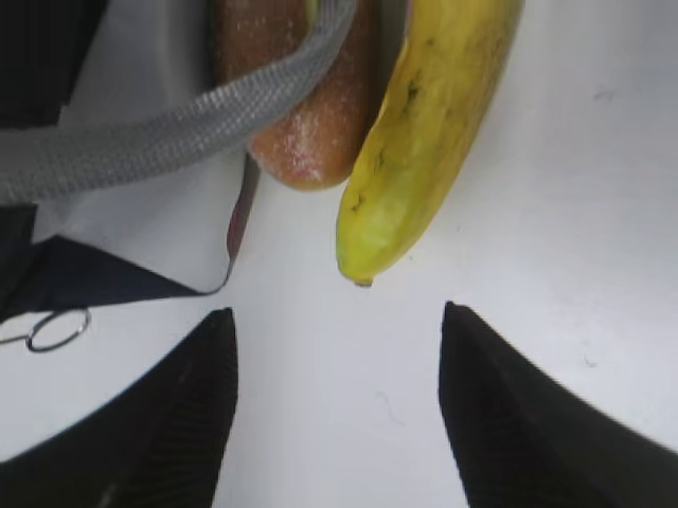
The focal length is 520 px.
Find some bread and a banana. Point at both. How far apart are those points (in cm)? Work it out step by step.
Bread: at (302, 118), depth ≈ 19.6 cm
Banana: at (424, 139), depth ≈ 18.7 cm
Difference in the image plane ≈ 4.6 cm
Depth difference = 19.6 − 18.7 = 0.9 cm
Distance = √(difference in the image plane² + depth difference²) = √(4.6² + 0.9²) = 4.7 cm
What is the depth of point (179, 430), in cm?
8.2
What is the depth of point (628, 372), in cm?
19.7
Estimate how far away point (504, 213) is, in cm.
21.3
